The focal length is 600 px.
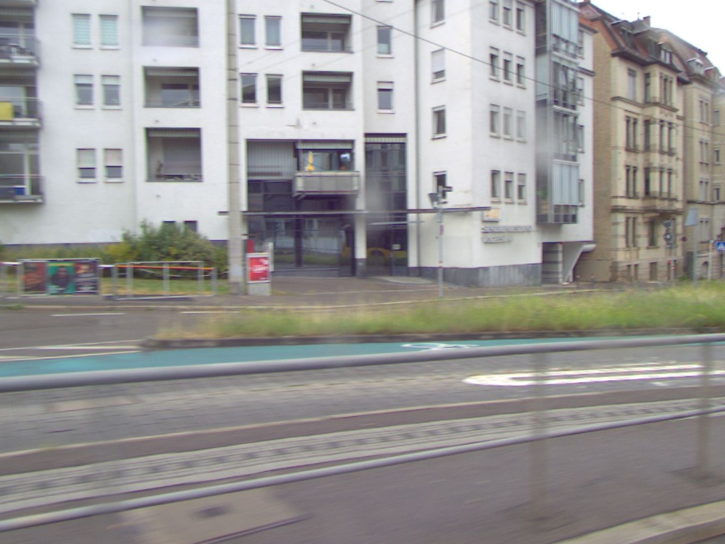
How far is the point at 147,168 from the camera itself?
29.1 m

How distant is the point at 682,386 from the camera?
6.38 m

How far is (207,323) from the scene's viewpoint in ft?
32.1

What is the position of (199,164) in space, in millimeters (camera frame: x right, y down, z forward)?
(-8360, -5299, 30127)

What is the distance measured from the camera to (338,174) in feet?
96.2

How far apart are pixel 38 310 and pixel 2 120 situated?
16.8 meters

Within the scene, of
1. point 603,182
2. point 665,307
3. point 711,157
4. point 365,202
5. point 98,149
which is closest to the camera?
point 665,307

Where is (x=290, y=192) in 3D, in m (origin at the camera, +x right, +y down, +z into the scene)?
(-3.72, -3.92, 30.44)

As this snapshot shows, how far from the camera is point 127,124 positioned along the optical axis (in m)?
28.4

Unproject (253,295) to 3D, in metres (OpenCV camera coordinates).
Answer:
(-3.59, 0.72, 19.39)

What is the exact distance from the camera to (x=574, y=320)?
1208 cm

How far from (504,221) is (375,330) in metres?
23.0

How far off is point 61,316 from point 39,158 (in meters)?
16.4

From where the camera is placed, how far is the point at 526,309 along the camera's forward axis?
12.0 meters

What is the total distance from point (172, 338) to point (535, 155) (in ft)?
92.8

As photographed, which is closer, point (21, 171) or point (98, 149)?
point (98, 149)

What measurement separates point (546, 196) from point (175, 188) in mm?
19667

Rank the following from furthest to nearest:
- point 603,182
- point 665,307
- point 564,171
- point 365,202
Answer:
point 603,182 > point 564,171 > point 365,202 > point 665,307

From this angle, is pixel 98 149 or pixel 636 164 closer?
pixel 98 149

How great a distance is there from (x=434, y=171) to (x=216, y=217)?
1141cm

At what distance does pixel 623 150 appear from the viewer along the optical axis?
42.2 m

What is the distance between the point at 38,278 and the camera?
14377 millimetres
